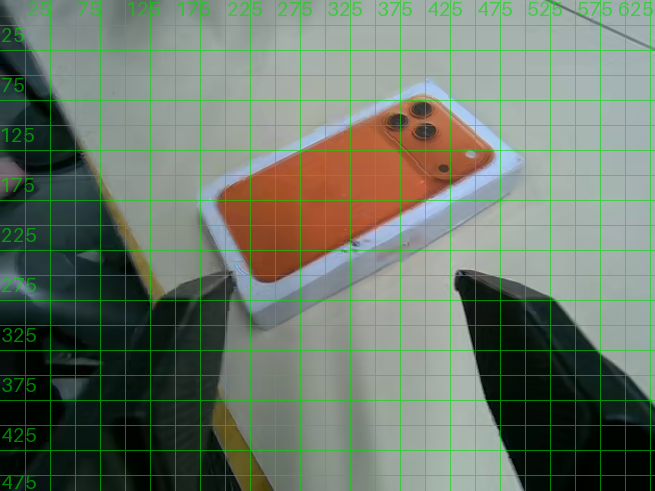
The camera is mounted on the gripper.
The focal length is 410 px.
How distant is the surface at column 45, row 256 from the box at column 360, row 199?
38.6 centimeters

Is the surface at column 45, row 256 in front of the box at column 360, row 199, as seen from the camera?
No

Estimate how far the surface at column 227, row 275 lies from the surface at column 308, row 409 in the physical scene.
11.7 centimeters

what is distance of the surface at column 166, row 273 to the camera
23.8 centimeters

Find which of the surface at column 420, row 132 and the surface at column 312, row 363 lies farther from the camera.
The surface at column 420, row 132

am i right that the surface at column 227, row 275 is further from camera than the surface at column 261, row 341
No

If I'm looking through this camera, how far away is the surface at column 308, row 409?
19.0 centimeters

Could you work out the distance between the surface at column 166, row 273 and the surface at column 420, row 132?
17.0 centimeters

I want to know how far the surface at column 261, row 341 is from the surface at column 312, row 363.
3.0 centimeters

